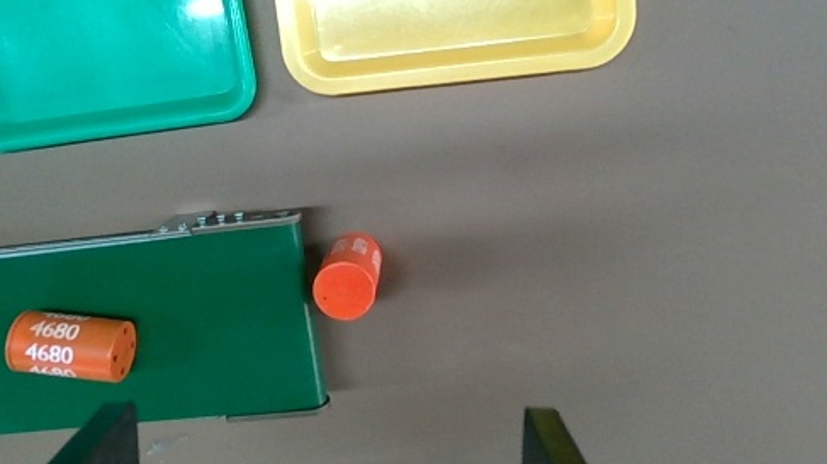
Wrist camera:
Operator: Which way does the orange cylinder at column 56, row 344 need to move, left or right, to be horizontally centred in the photo?
Robot: right
Operator: Would a 0.8 in gap between the fingers be wide enough for the orange cylinder? Answer yes or no.
Robot: no
